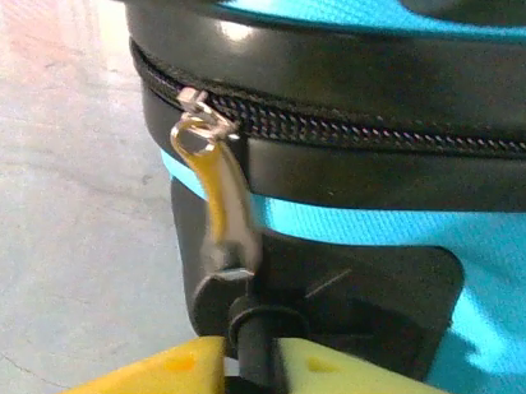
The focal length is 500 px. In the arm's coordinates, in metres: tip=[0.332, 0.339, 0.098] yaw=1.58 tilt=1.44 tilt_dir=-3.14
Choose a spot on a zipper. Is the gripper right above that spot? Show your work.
Zipper: at (416, 135)
Spot straight below the gripper: (252, 364)
Gap right in the image ≈ 0.027 m
Gap up in the image ≈ 0.017 m
Image right, in the arm's axes = (cos(yaw), sin(yaw)) = (cos(1.58), sin(1.58)) = (-0.009, 1.000)
Image up, in the arm's axes = (-sin(yaw), cos(yaw)) = (-1.000, -0.009)
Move = gap right · image right + gap up · image up = 0.027 · (-0.009, 1.000) + 0.017 · (-1.000, -0.009) = (-0.017, 0.027) m
New position = tip + move = (0.332, 0.339) + (-0.017, 0.027) = (0.315, 0.366) m
Length of the move = √((-0.017)² + 0.027²) = 0.032 m
Lined up (within 0.02 m)? 0.032 ≥ 0.02, so no
